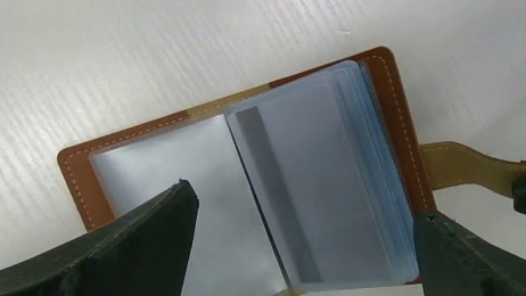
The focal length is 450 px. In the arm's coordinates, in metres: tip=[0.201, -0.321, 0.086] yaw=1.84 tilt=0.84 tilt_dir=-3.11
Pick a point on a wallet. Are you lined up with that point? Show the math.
Wallet: at (309, 170)
Where the gripper would land if it went straight down: (275, 198)
Offset right in the image ≈ 0.012 m
Offset up in the image ≈ 0.013 m
Image right, in the arm's axes = (cos(yaw), sin(yaw)) = (cos(1.84), sin(1.84)) = (-0.266, 0.964)
Image up, in the arm's axes = (-sin(yaw), cos(yaw)) = (-0.964, -0.266)
Move = offset right * image right + offset up * image up = 0.012 * (-0.266, 0.964) + 0.013 * (-0.964, -0.266) = (-0.016, 0.008) m
Goal = tip + move = (0.201, -0.321) + (-0.016, 0.008) = (0.185, -0.313) m
Length of the move = sqrt((-0.016)^2 + 0.008^2) = 0.018 m
Lined up (within 0.02 m)? 0.018 < 0.02, so yes
